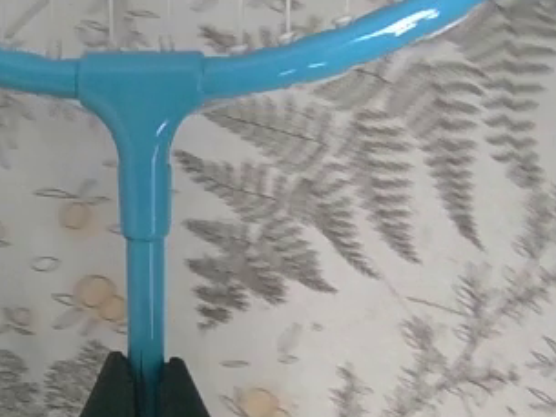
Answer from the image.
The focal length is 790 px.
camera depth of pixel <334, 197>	23cm
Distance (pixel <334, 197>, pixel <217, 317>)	5cm
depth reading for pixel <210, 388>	23cm
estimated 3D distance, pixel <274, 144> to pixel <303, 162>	1cm
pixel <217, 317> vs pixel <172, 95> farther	Pixel <217, 317>
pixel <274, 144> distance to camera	24cm
